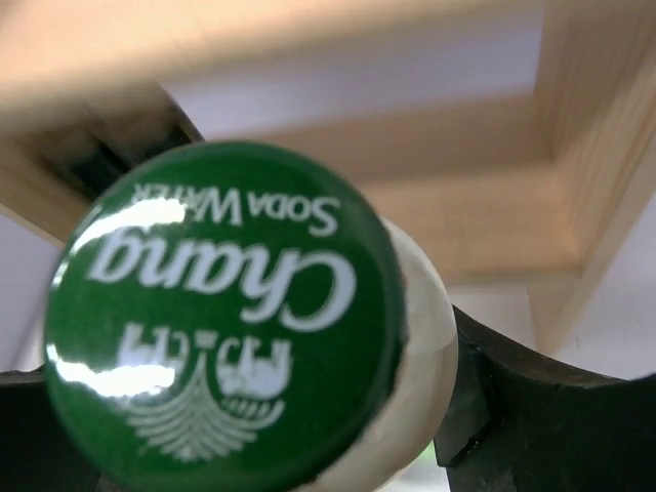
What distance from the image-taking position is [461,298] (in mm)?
523

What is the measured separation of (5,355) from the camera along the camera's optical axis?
660 millimetres

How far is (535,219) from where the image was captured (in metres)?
0.320

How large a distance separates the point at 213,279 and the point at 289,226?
1.4 cm

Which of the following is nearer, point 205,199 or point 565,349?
point 205,199

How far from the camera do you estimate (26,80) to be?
0.663 ft

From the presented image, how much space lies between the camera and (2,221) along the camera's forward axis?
2.220ft

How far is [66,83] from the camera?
0.187 metres

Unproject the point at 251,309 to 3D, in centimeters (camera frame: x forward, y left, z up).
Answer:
(5.8, 1.2, -0.9)

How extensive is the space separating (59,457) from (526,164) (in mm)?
371

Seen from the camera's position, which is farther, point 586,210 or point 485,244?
point 485,244

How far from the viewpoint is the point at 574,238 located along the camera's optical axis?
291 mm

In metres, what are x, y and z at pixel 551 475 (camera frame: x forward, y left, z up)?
(0.056, -0.030, -0.032)

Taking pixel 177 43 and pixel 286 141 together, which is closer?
pixel 177 43

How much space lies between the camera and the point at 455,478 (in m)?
0.091

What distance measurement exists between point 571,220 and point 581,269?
3.8 centimetres

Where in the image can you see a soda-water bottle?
(220, 309)
